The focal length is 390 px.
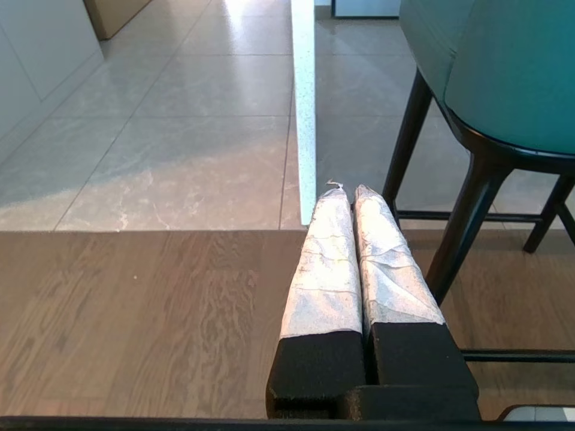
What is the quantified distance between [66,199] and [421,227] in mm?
1015

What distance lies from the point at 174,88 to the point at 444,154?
3.660 ft

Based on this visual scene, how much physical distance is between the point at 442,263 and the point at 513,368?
40.8 cm

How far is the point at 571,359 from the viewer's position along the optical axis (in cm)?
63.4

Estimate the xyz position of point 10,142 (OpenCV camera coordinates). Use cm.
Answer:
(-90.4, -24.0, 133.2)

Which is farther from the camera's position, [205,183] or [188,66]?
[188,66]

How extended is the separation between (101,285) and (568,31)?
97.8cm

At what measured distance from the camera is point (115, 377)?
2.564 feet

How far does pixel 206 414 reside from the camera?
722 mm

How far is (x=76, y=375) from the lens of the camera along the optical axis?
789 mm

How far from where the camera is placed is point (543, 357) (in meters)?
0.644

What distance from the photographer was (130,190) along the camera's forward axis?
1187 millimetres

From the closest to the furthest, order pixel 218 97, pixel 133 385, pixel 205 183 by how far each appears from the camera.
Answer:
pixel 133 385 < pixel 205 183 < pixel 218 97

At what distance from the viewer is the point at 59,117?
1.503 m

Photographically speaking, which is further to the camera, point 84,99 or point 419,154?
point 84,99

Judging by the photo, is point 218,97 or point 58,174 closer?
point 58,174

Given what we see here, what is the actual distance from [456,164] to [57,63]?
4.998 ft

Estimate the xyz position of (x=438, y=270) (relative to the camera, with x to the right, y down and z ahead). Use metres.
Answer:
(0.213, 0.078, 0.527)

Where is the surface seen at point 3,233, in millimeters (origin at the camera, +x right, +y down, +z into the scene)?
(-752, 48, 1079)

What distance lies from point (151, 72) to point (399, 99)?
109.7 centimetres

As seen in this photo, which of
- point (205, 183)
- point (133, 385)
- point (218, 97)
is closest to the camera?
point (133, 385)

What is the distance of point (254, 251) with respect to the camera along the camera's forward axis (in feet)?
3.260

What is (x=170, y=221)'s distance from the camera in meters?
1.085
